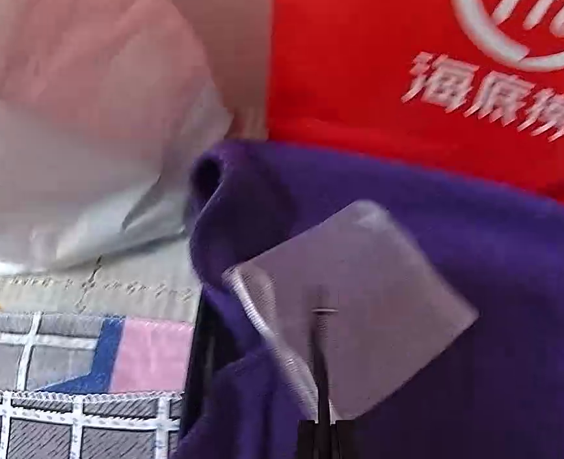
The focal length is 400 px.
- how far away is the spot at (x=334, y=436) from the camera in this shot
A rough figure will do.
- About 10 cm.
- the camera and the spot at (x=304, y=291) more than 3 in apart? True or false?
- True.
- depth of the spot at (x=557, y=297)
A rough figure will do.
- Roughly 20 cm from the viewpoint.
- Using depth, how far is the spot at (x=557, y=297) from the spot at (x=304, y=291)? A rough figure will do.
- Somewhere around 16 cm.
